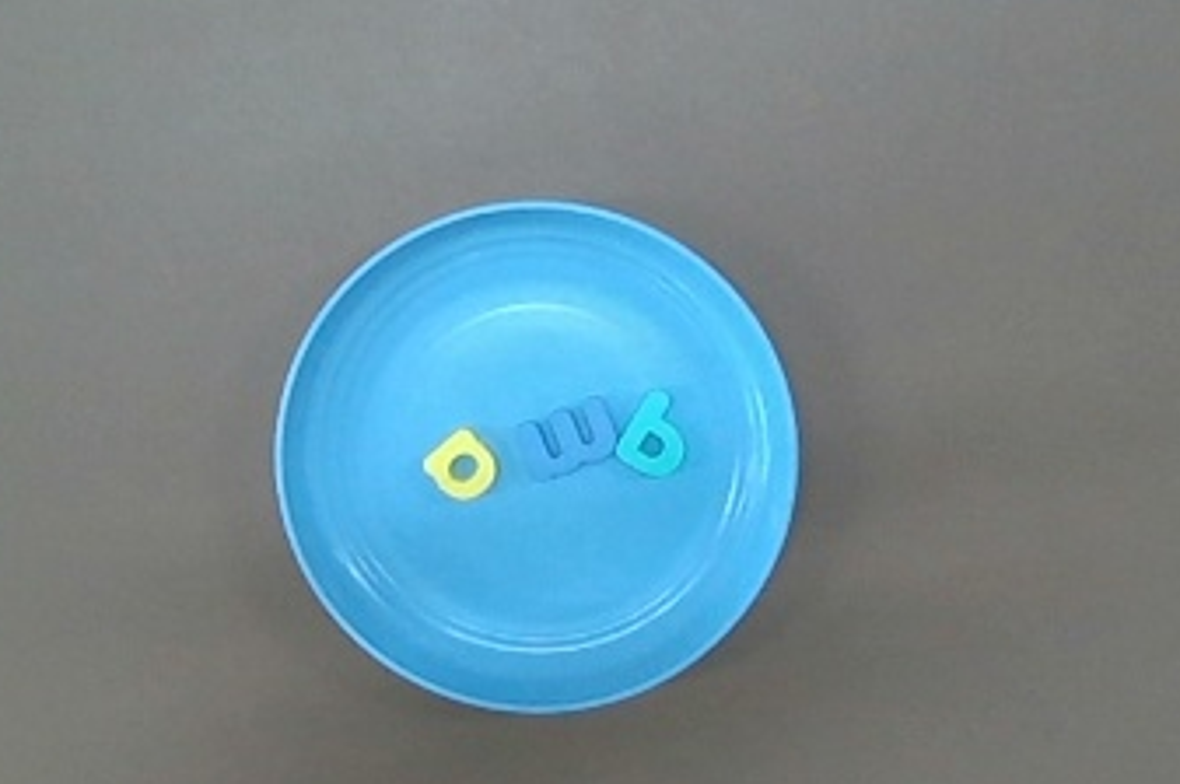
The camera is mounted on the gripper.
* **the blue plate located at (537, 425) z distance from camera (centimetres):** 53
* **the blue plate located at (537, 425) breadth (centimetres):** 20
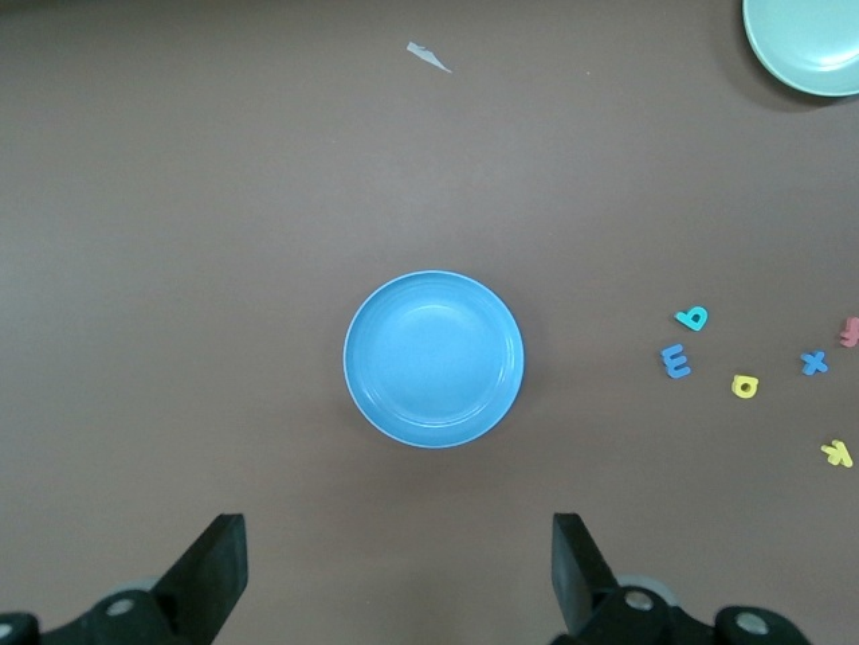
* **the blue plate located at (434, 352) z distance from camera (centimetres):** 59
